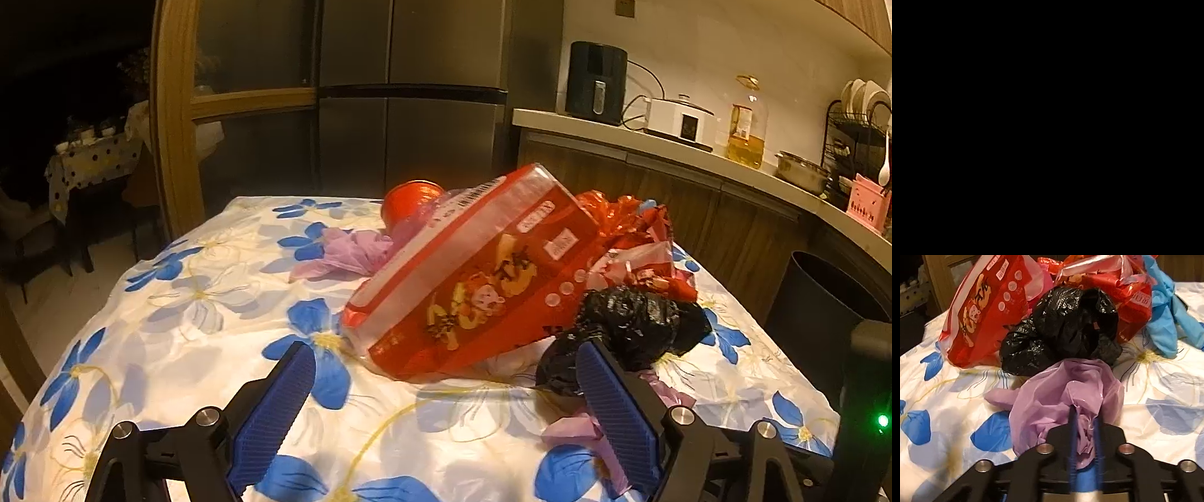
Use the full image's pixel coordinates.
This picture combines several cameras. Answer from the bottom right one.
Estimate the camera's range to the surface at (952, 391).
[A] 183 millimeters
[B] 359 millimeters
[A] 183 millimeters

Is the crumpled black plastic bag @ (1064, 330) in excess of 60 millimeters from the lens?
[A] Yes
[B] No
[A] Yes

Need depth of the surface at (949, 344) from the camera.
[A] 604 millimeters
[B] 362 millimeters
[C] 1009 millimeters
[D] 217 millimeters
[D] 217 millimeters

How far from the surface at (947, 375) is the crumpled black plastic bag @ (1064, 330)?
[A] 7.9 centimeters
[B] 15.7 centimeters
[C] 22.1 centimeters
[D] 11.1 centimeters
[B] 15.7 centimeters

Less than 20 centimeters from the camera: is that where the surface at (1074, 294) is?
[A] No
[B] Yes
[B] Yes

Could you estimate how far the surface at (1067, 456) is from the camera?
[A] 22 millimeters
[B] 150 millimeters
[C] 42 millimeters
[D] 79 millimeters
[D] 79 millimeters

